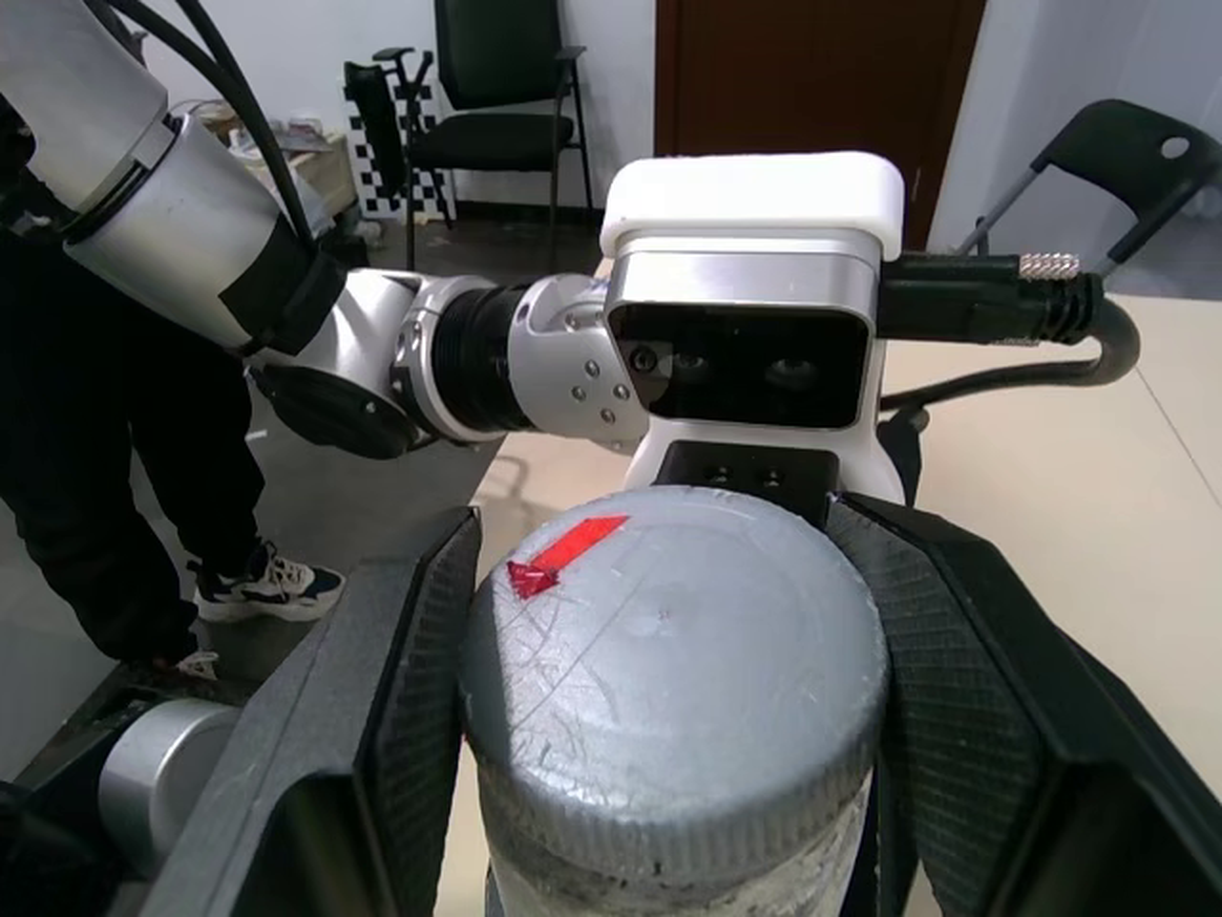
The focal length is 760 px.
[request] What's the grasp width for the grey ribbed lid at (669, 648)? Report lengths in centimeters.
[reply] 4.2 centimeters
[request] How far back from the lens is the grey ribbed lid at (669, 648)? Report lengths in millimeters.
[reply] 76 millimeters
